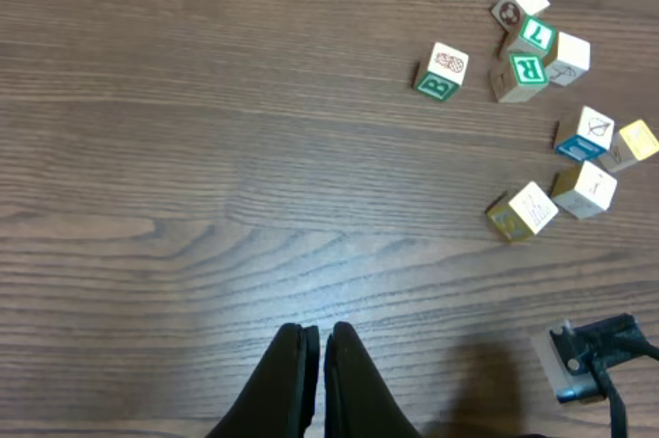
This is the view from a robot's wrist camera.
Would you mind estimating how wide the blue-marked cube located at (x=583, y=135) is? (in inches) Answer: 1.7 inches
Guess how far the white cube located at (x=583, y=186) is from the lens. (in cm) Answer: 34.9 centimeters
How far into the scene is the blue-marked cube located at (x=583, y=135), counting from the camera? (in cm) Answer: 36.5 centimeters
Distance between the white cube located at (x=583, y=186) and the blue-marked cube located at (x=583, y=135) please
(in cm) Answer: 4.5 centimeters
